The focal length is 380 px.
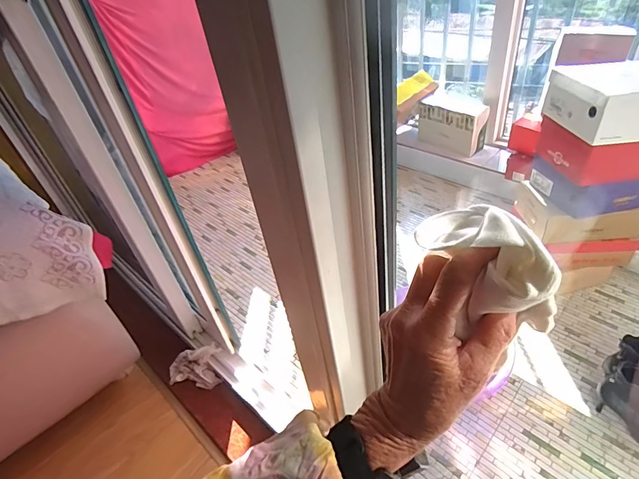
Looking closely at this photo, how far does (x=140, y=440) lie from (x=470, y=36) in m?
2.189

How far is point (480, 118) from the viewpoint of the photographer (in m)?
1.764

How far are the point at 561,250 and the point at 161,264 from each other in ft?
4.012

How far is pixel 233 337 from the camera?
1.155 meters

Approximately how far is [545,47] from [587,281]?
114.6 cm

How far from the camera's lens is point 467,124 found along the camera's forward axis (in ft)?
5.785

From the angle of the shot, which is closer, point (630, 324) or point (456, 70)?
point (630, 324)

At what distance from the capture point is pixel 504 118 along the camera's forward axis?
1.876m

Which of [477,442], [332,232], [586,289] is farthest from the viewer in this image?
[586,289]

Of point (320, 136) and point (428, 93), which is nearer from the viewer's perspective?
point (320, 136)

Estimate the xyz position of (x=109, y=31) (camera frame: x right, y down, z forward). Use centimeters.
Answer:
(-94.4, -94.6, 179.5)

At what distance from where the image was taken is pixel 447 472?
0.883m

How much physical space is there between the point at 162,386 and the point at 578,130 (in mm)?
1386

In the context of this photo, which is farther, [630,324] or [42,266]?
[630,324]

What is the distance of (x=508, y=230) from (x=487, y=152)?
1.914m

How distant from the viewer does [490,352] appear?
0.727ft

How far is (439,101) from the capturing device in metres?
1.867

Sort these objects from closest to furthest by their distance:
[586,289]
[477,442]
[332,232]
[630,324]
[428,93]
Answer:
[332,232] → [477,442] → [630,324] → [586,289] → [428,93]

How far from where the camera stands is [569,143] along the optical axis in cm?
98.9

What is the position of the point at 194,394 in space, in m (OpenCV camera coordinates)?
(-0.367, 0.461, 1.155)

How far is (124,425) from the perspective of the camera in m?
1.150

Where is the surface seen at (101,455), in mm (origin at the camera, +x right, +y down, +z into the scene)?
(-611, 610, 1120)

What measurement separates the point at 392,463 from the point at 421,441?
23 mm
